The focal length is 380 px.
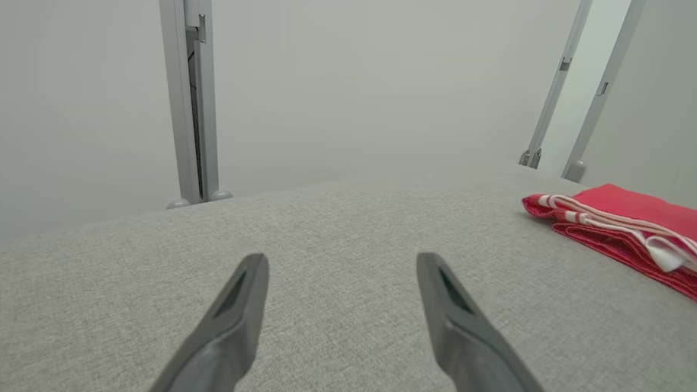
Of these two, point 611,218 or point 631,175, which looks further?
point 631,175

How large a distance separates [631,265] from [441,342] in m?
0.30

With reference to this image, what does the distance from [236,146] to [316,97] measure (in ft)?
0.55

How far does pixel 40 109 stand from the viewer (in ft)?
1.46

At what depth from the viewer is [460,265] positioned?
10.47 inches

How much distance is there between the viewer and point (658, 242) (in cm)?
28.3

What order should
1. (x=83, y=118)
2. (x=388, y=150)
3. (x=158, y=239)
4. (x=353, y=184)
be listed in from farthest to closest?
(x=388, y=150)
(x=83, y=118)
(x=353, y=184)
(x=158, y=239)

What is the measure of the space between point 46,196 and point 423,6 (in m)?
0.70

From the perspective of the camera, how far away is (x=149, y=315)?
189 millimetres

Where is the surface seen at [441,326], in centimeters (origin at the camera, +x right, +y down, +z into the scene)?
(2.0, 2.8, 8.1)

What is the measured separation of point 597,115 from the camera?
97.3cm

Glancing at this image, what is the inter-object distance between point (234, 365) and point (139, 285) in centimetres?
16.6

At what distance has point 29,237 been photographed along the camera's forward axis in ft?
0.86

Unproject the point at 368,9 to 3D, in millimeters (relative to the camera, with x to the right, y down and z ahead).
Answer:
(36, -327, 673)

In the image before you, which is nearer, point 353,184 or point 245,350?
point 245,350

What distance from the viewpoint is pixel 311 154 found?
73.3 centimetres

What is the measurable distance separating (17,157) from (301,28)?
1.410 ft

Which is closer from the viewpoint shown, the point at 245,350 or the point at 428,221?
the point at 245,350

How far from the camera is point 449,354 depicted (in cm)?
7.8

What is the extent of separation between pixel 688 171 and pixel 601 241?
73.1cm

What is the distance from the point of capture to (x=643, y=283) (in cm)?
27.7

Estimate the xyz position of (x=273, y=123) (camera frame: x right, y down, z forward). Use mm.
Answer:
(-129, -124, 660)

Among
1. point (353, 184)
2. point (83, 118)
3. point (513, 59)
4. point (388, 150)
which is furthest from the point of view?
point (513, 59)
